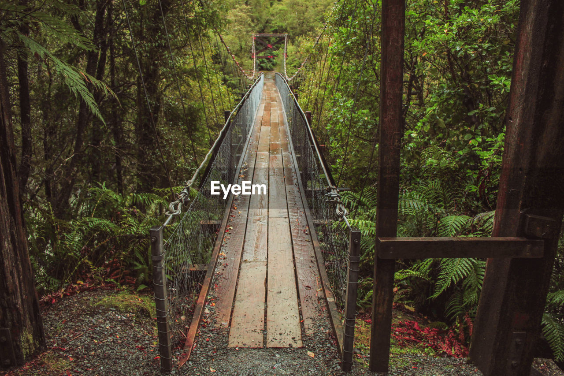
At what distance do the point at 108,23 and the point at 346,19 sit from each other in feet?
14.0

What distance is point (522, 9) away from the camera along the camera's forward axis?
1.72 m

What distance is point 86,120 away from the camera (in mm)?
6047

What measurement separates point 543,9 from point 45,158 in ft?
23.3

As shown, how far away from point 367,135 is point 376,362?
4.13 meters

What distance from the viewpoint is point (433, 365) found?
82.1 inches

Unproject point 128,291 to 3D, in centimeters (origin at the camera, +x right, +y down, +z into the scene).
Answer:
(-130, 87, 301)

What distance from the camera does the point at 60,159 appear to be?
21.5ft

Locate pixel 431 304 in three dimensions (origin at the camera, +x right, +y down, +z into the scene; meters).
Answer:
(1.35, 1.05, 3.21)

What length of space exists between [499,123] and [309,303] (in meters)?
3.03

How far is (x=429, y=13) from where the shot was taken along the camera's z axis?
471cm

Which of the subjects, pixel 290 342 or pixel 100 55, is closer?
pixel 290 342

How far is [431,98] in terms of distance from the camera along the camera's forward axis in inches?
169

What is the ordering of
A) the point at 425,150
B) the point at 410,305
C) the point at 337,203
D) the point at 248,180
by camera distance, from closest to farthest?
the point at 337,203, the point at 410,305, the point at 425,150, the point at 248,180

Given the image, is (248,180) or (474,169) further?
(248,180)

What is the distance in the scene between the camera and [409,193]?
150 inches

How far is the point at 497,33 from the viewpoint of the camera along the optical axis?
3928mm

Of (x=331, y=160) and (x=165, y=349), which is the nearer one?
(x=165, y=349)

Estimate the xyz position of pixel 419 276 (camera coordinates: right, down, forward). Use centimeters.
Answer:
(113, 73, 294)

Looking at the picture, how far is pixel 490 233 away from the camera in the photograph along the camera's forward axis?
297 cm

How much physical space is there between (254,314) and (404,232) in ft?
6.02

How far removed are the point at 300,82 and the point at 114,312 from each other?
23.4 metres

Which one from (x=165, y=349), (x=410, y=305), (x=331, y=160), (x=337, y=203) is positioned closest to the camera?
(x=165, y=349)
